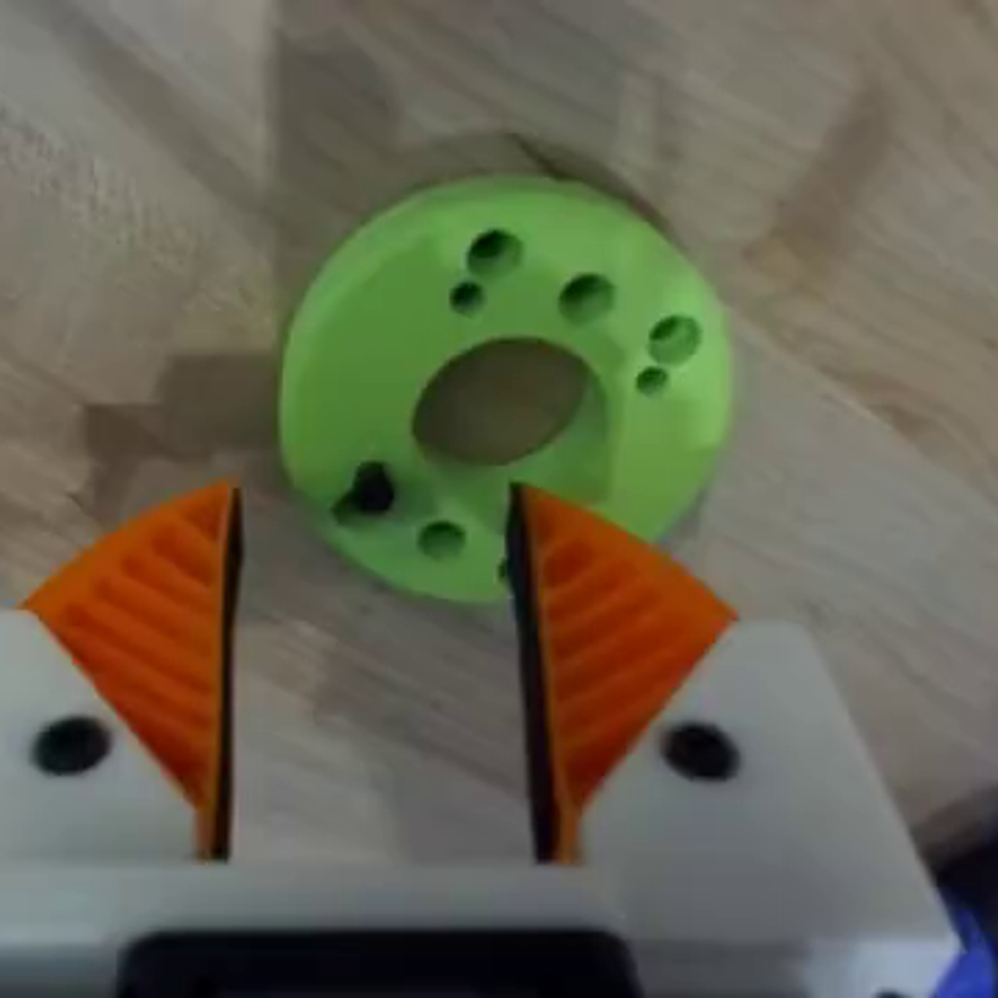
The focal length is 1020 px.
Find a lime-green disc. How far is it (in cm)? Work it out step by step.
Position in the image: (511, 259)
Edges: (287, 463), (713, 296)
Span in the image = √((713 - 287)² + (463 - 296)²) = 458 px
Physical span ≈ 8.4 cm
Distance = focal length × physical span / span in the image = 1020 × 8.4 / 458 = 18.7 cm
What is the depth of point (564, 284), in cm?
18.0
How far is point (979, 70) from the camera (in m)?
0.18
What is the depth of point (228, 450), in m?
0.21
